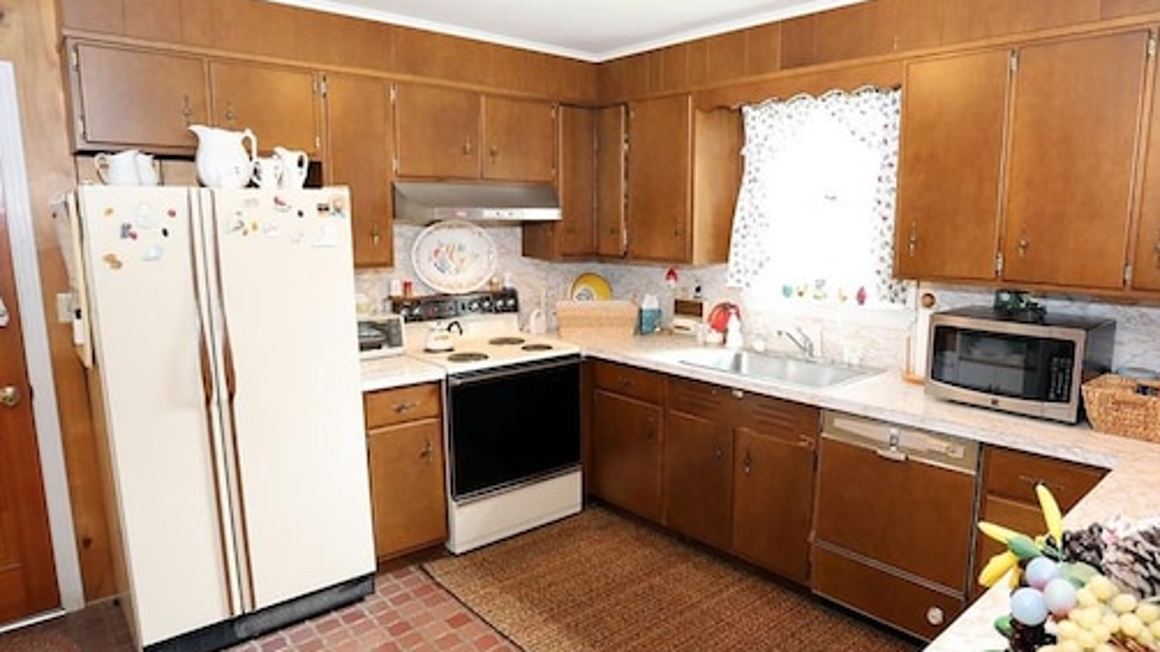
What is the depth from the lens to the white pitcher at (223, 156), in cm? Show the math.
Edges: (195, 156), (257, 156)
Real size across the line of sight ≈ 22.5 cm
Apparent size = 257 − 195 = 62 px
Focal length ≈ 720 px
Depth = focal length × real size / apparent size = 720 × 22.5 / 62 = 261.3 cm
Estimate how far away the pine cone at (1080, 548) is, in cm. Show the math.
Edges: (1096, 522), (1096, 569)
Real size across the line of sight ≈ 6.1 cm
Apparent size = 569 − 522 = 47 px
Depth = focal length × real size / apparent size = 720 × 6.1 / 47 = 93.4 cm
